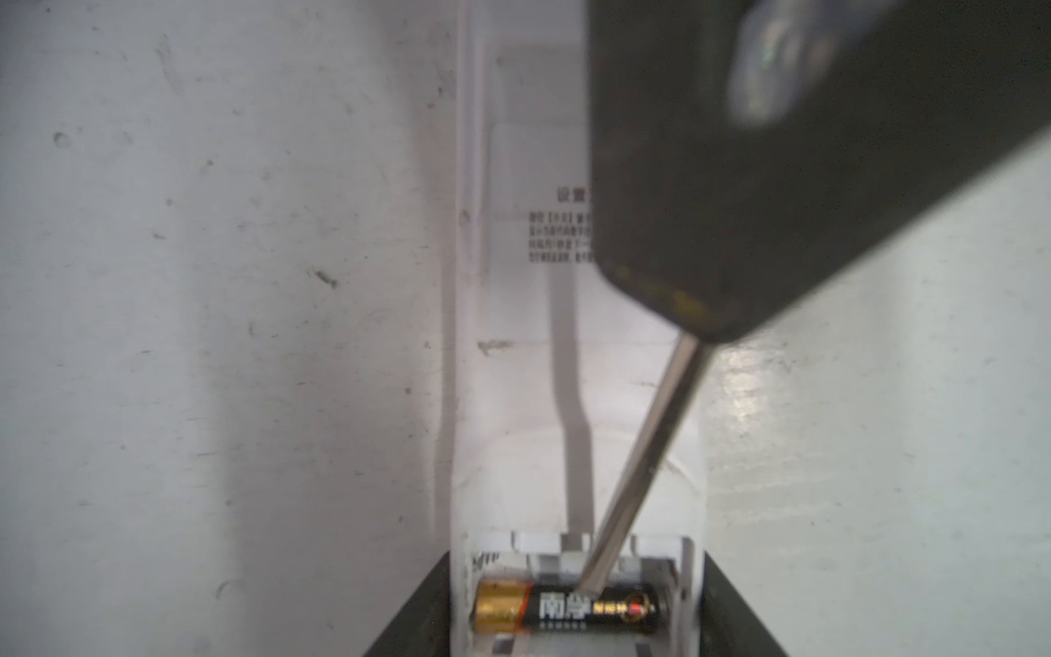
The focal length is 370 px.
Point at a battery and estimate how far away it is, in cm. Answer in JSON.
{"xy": [516, 605], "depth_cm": 6.8}
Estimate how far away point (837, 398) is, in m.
0.089
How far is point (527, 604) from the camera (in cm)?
6.8
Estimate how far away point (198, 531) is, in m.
0.093
